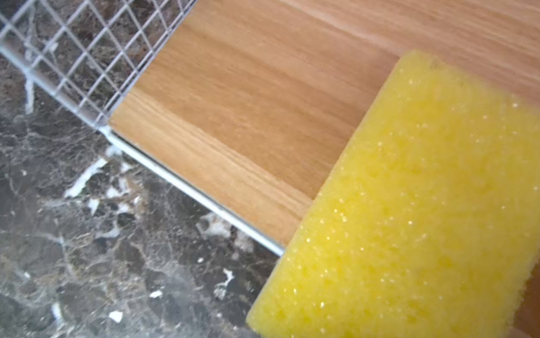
(1) Along the viewing direction, how far away is the low yellow sponge located at (x=415, y=248)?
Solution: 96 millimetres
(2) How far from the camera would you say point (x=210, y=32) is?
Solution: 153 millimetres
(3) Need to know the nearer one: point (x=81, y=276) or point (x=423, y=305).
Solution: point (x=423, y=305)
(4) Work out how far the bottom board located at (x=273, y=84) is from the camera's viewpoint.
Solution: 142 millimetres
(5) What is the direct line distance between the low yellow sponge located at (x=415, y=248) and the bottom board located at (x=273, y=84)?
Solution: 90 millimetres
(6) I need to know: is point (x=495, y=129) over 200 millimetres from the camera? Write 1 for yes and 0 for no.
Solution: 0
